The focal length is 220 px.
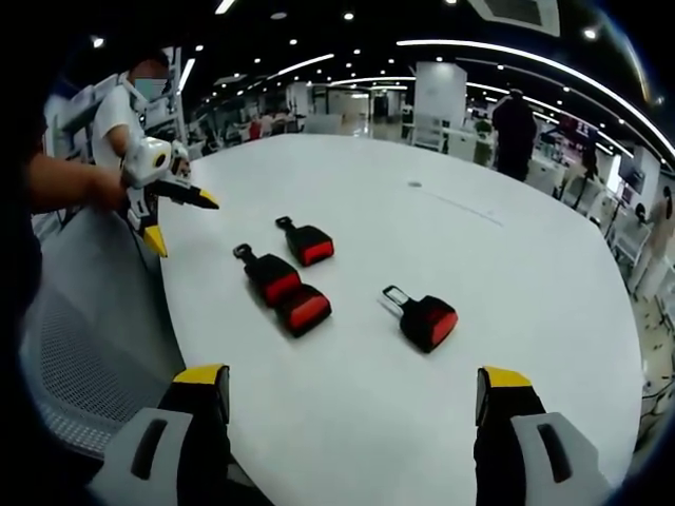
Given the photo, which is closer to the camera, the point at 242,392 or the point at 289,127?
the point at 242,392

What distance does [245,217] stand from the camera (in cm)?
45.0

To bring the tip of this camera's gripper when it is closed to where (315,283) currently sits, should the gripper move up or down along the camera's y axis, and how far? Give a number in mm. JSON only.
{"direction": "up", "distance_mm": 34}

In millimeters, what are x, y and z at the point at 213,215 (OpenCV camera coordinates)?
(-319, -113, 474)

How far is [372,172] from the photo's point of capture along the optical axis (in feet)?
2.19

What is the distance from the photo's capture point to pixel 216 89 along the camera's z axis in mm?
3794

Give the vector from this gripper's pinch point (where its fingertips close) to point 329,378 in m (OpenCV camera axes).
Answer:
(-0.018, 0.049, 0.067)

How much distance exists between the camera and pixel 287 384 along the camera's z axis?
0.19 m

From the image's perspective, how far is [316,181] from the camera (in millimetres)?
607

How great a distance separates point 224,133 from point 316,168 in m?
5.28

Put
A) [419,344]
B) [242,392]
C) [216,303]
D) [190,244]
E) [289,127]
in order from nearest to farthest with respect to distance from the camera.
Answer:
[242,392] < [419,344] < [216,303] < [190,244] < [289,127]

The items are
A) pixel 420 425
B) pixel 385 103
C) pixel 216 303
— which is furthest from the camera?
pixel 385 103

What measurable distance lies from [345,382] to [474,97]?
568.5 centimetres

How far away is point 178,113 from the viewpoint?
2.07 meters

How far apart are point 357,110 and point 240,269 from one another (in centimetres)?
624.9

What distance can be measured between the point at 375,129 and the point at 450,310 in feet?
19.01

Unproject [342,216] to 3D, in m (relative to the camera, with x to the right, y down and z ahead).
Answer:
(-0.004, -0.089, 0.436)

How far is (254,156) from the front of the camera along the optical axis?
1.00m

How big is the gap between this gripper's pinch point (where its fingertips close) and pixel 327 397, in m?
0.08

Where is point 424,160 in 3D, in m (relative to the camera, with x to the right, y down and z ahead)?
(0.336, -0.424, 0.831)

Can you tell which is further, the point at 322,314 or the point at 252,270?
the point at 252,270

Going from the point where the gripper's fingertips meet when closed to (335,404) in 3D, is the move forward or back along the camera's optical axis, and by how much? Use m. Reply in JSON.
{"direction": "forward", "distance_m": 0.047}

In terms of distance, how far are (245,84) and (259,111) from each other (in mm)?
982

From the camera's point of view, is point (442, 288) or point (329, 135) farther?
point (329, 135)

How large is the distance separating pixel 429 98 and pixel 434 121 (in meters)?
1.33

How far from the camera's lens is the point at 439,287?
28.1 centimetres

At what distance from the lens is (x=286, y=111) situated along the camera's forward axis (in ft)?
15.56
